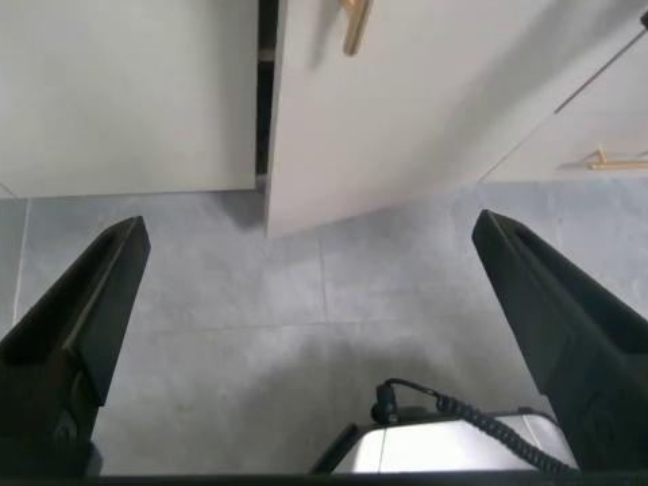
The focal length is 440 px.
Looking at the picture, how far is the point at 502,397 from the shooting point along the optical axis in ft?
2.667

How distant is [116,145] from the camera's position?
0.549 m

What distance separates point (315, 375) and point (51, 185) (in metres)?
0.531

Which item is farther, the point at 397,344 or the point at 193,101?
the point at 397,344

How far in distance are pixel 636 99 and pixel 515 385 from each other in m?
0.502

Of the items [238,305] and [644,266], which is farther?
[644,266]

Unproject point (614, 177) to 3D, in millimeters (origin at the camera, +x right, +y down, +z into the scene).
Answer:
(615, -139, 981)

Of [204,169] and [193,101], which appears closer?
[193,101]

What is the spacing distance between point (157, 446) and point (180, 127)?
517 millimetres

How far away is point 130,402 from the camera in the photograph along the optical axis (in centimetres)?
70.0

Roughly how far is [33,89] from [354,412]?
66.9cm

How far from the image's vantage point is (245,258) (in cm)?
80.2

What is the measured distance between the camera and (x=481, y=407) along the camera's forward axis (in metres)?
0.804

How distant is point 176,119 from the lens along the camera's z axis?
513 millimetres

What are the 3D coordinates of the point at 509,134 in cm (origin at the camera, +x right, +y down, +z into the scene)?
(25.3, -15.0, 62.7)

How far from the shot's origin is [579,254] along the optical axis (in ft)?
3.024

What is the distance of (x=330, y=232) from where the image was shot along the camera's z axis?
0.838 m
